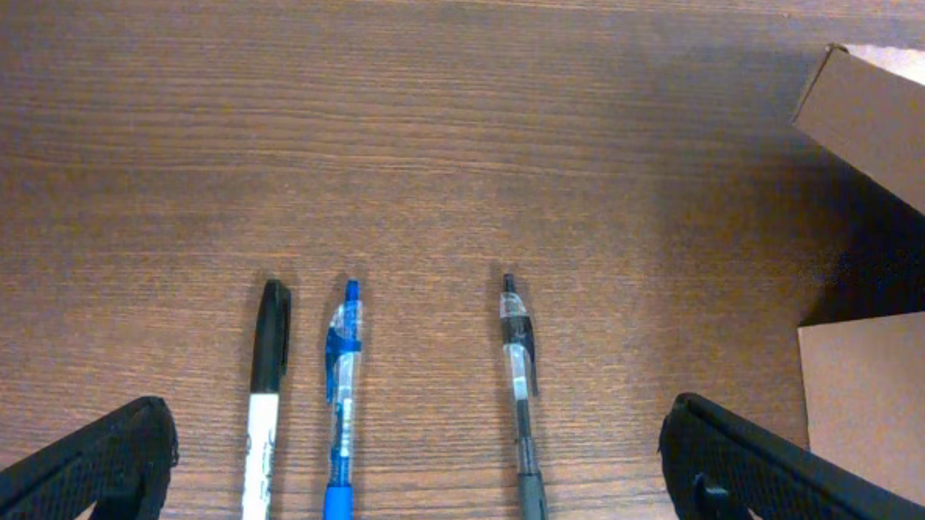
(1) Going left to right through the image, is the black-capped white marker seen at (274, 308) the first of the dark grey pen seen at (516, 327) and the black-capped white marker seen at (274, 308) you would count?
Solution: Yes
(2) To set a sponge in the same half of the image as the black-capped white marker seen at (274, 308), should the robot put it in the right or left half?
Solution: Left
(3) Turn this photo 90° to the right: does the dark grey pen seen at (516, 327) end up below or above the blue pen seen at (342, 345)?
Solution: Below
